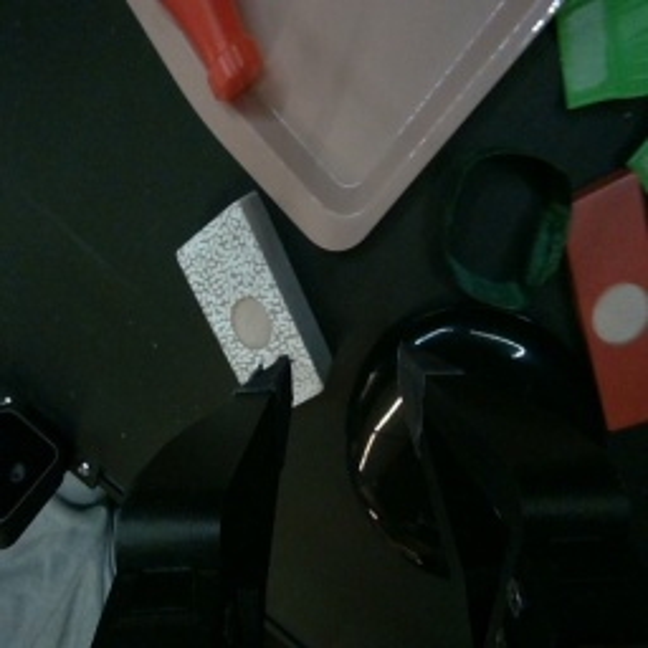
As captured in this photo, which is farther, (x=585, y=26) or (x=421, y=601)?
(x=421, y=601)

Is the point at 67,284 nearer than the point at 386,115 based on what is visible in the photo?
No

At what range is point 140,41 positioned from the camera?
0.578ft

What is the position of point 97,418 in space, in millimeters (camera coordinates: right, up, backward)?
(-146, -46, -252)

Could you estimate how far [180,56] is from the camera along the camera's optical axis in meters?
0.161

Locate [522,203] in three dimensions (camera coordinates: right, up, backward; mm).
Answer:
(77, 35, -156)

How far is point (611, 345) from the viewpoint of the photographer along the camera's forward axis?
0.507 feet

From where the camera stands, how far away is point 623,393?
0.158 metres

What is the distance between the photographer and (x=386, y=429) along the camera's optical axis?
0.579ft

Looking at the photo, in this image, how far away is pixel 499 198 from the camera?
6.20 inches

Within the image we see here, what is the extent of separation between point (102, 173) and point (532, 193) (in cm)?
20.1

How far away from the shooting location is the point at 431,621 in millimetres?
233

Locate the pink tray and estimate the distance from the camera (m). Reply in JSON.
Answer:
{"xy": [380, 115], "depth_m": 0.159}

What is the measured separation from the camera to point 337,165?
0.169 m

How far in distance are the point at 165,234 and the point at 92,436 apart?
12.8 centimetres

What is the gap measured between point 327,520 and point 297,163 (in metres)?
0.150

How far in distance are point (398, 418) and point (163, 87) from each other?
15.4cm

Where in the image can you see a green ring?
[504, 231]

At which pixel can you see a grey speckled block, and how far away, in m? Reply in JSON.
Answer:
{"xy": [249, 312], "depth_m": 0.179}

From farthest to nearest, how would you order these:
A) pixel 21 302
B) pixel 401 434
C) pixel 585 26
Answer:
pixel 21 302 → pixel 401 434 → pixel 585 26
